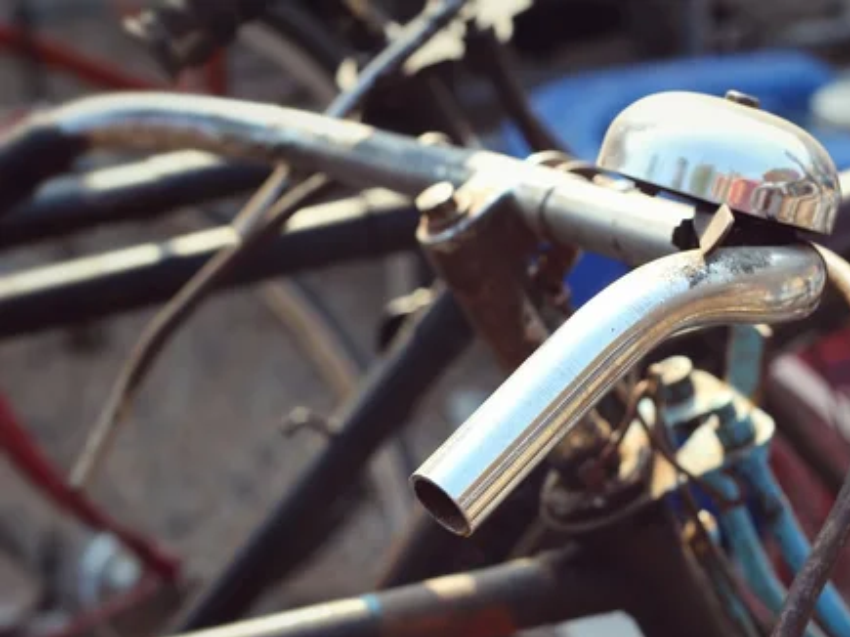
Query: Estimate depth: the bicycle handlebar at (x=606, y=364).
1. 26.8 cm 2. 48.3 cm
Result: 2
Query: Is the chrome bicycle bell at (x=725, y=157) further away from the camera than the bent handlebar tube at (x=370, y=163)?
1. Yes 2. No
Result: 2
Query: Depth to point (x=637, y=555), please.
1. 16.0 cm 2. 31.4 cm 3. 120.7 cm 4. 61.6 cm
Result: 4
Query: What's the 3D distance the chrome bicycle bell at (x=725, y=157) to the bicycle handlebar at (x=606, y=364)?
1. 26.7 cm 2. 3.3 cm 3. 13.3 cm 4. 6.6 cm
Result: 4
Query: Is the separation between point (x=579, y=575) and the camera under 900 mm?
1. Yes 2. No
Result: 1
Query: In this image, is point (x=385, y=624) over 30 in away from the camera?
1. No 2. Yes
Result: 1
